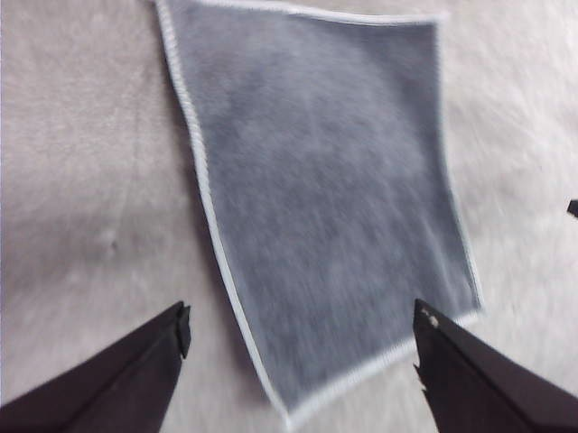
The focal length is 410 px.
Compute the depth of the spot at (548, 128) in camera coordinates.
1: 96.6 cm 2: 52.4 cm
2
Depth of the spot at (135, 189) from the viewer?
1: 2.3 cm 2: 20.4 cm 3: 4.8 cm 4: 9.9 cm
2
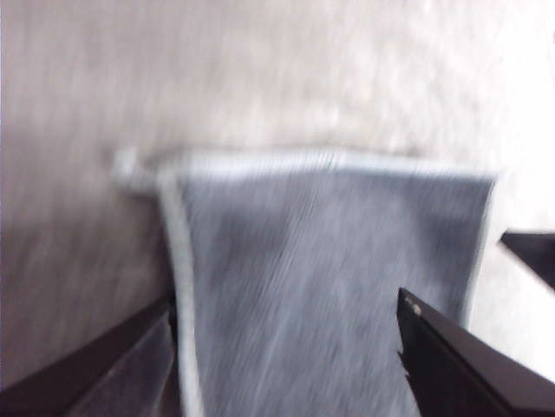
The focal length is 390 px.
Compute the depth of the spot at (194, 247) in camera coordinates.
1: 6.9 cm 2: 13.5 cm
2
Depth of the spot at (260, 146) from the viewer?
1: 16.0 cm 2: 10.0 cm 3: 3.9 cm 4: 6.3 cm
1
